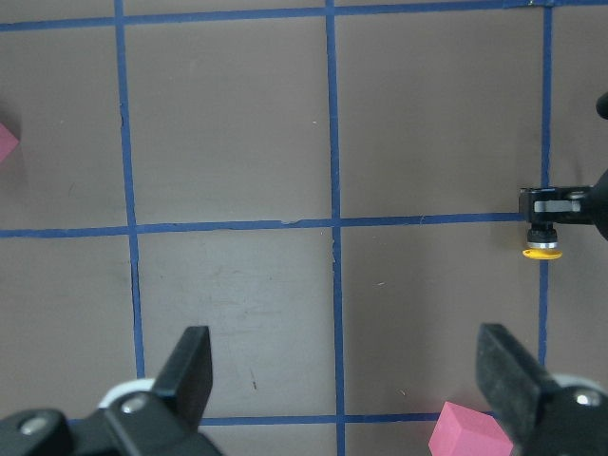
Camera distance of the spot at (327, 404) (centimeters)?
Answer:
52.8 centimeters
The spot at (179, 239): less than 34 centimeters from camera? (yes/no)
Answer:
no
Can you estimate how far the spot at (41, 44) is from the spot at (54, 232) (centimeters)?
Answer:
21.3 centimeters
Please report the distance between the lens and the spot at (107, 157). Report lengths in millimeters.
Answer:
507 millimeters
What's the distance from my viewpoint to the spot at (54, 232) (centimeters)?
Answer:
51.6 centimeters
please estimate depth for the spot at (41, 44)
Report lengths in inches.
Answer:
19.6 inches
